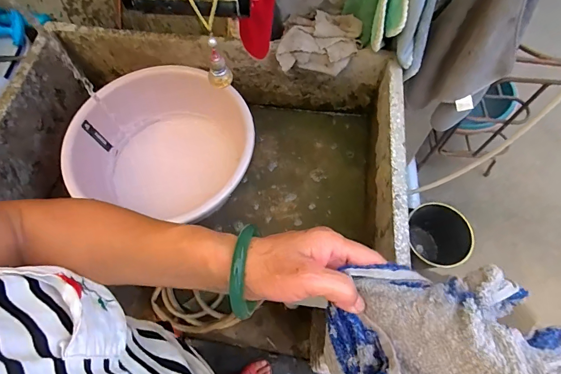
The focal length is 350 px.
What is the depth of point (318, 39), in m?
0.679
